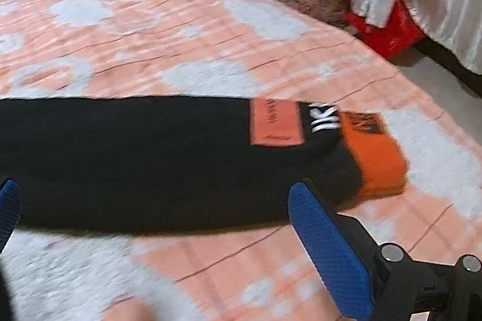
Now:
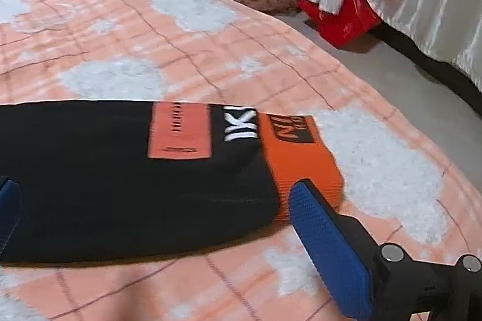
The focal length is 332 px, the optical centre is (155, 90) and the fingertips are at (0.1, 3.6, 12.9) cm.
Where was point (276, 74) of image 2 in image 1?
[347, 78]
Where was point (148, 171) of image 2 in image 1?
[248, 156]
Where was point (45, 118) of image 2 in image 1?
[155, 110]
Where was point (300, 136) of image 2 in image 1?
[371, 128]
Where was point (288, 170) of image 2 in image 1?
[364, 154]
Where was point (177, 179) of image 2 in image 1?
[274, 162]
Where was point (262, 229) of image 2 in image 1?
[346, 202]
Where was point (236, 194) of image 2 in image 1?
[323, 174]
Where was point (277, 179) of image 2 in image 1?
[358, 161]
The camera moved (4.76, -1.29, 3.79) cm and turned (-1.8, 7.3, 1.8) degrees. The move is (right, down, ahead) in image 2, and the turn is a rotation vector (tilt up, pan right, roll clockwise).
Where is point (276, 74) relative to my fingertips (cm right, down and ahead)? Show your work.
Same point in image 1: (347, 78)
Lens distortion: too large to triangulate
Depth by eye ≈ 27.7 cm
Right of the camera ≈ 10.6 cm
Down from the camera ≈ -1.4 cm
From the fingertips = (right, down, depth) − fingertips = (10.6, -1.4, 27.7) − (0.1, 3.6, 12.9) = (10.5, -5.0, 14.8) cm
Would the fingertips close on that exact spot? no
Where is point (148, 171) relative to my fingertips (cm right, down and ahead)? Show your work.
Same point in image 1: (248, 156)
Lens distortion: too large to triangulate
Depth by eye ≈ 20.3 cm
Right of the camera = (x − centre x) × depth ÷ focal length = (148 − 155) × 20.3 ÷ 332 = -0.4 cm
Down from the camera = (y − centre y) × depth ÷ focal length = (171 − 90) × 20.3 ÷ 332 = 5.0 cm
From the fingertips = (right, down, depth) − fingertips = (-0.4, 5.0, 20.3) − (0.1, 3.6, 12.9) = (-0.5, 1.4, 7.4) cm
Would the fingertips close on that exact spot? no
